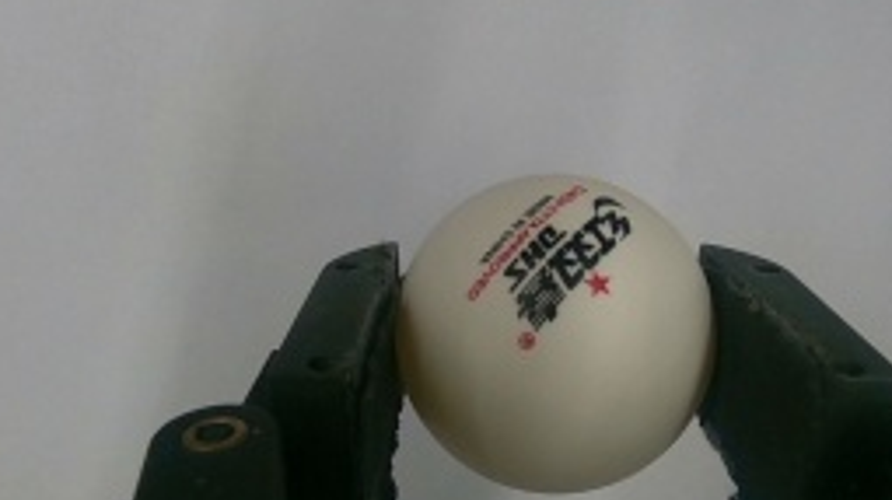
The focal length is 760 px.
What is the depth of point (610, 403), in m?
0.074
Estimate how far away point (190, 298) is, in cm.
22.5
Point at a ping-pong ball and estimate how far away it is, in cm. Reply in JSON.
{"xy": [557, 319], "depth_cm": 7.3}
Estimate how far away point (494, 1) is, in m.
0.225
